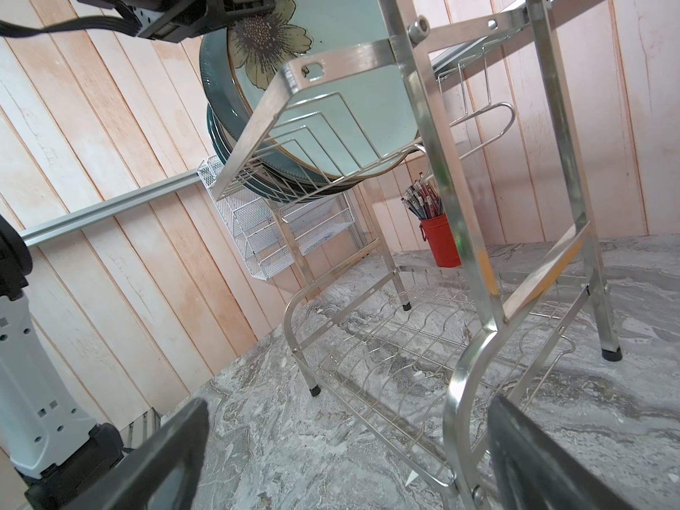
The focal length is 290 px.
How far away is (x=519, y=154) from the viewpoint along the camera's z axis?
547mm

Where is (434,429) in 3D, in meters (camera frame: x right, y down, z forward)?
(0.107, 0.184, 0.321)

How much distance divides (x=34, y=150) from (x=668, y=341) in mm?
1052

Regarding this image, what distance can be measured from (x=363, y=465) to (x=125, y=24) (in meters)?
0.451

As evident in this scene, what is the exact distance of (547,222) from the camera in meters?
0.559

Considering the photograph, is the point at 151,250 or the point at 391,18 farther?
the point at 151,250

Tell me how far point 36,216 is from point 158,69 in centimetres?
41.4

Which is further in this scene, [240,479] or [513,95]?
[513,95]

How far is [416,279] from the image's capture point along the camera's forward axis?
0.661m

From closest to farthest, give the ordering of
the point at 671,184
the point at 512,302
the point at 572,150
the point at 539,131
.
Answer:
the point at 512,302
the point at 572,150
the point at 671,184
the point at 539,131

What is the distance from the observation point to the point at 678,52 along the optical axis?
36.0 cm

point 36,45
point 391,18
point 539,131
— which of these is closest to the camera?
point 391,18

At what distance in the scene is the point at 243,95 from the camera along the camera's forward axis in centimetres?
24.3

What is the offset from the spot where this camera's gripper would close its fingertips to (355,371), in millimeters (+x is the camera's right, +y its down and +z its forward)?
(25, 131, 377)

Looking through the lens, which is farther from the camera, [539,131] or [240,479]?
[539,131]

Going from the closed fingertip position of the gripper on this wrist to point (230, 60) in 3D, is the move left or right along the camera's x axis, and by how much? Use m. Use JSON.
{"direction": "left", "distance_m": 0.093}

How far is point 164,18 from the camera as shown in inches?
7.95

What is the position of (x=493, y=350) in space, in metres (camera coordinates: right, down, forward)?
(0.102, 0.059, 0.187)

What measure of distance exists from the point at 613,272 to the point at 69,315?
100.6 cm

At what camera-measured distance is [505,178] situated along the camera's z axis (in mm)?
584

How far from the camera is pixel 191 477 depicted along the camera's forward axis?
76mm

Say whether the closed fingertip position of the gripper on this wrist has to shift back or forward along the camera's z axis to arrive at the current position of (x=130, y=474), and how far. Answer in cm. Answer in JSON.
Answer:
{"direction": "back", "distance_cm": 3.4}

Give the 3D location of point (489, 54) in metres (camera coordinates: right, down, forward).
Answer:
(0.277, -0.348, 0.514)

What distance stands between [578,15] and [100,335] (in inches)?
41.63

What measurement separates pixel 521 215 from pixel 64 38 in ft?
3.415

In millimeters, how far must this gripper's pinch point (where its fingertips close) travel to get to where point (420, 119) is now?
142

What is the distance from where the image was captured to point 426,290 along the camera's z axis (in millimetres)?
600
